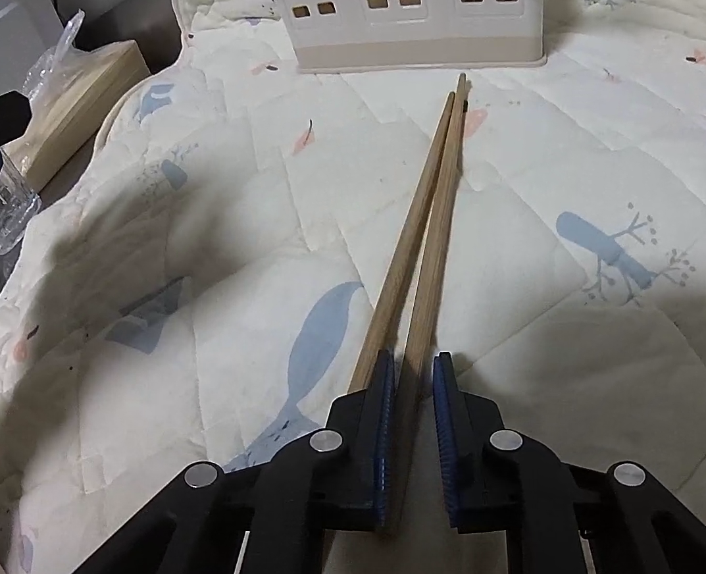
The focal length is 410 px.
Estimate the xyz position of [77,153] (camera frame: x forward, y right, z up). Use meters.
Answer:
(0.381, -0.335, 0.149)

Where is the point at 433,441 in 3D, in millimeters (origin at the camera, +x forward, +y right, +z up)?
(115, 23, -47)

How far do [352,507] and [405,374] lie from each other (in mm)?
64

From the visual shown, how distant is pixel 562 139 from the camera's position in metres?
0.174

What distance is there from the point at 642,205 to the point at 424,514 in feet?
0.491

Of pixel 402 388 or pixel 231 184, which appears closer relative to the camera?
pixel 402 388

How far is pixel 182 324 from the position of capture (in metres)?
0.171

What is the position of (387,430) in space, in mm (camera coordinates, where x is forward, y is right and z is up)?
(89, 7, -33)

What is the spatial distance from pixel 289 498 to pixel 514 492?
43 mm

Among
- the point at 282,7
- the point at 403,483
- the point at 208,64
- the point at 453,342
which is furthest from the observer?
the point at 208,64

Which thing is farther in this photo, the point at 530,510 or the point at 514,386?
the point at 514,386

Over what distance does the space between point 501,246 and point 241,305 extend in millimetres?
108

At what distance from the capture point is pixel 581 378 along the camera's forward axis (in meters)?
0.111

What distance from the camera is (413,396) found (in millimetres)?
123

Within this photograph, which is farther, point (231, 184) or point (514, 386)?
point (231, 184)

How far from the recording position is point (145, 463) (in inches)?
5.34

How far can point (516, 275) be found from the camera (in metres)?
0.139

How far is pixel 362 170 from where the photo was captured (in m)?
0.197

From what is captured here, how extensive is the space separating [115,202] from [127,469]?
0.193 m

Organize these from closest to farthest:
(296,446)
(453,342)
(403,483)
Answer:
(296,446)
(403,483)
(453,342)

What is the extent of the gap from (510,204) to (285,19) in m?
0.226

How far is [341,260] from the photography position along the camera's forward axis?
0.166 metres

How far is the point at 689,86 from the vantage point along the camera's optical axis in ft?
0.584
